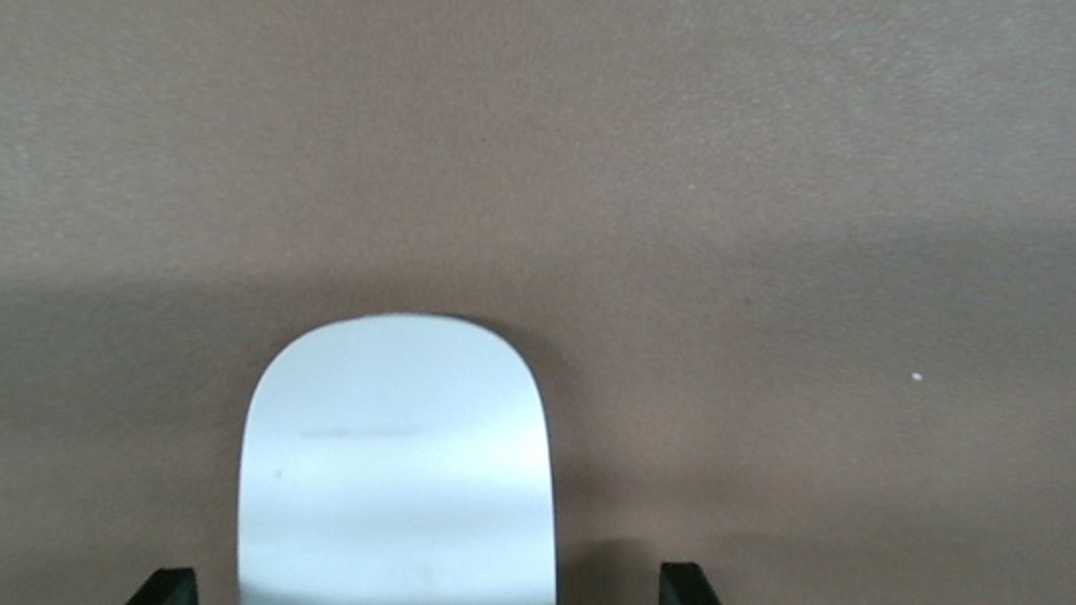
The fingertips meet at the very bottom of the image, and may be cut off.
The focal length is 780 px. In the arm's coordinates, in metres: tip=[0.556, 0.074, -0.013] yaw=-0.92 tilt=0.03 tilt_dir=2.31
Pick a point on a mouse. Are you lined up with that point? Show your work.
Mouse: pixel (399, 539)
Spot straight below the gripper: (432, 580)
Gap right in the image ≈ -0.003 m
Gap up in the image ≈ 0.020 m
Image right, in the arm's axes = (cos(yaw), sin(yaw)) = (cos(-0.92), sin(-0.92)) = (0.606, -0.796)
Image up, in the arm's axes = (-sin(yaw), cos(yaw)) = (0.796, 0.606)
Move = gap right * image right + gap up * image up = -0.003 * (0.606, -0.796) + 0.020 * (0.796, 0.606) = (0.014, 0.015) m
New position = tip + move = (0.556, 0.074) + (0.014, 0.015) = (0.570, 0.089) m
Length of the move = sqrt(0.014^2 + 0.015^2) = 0.021 m
Lined up (within 0.02 m)? 0.021 >= 0.02, so no
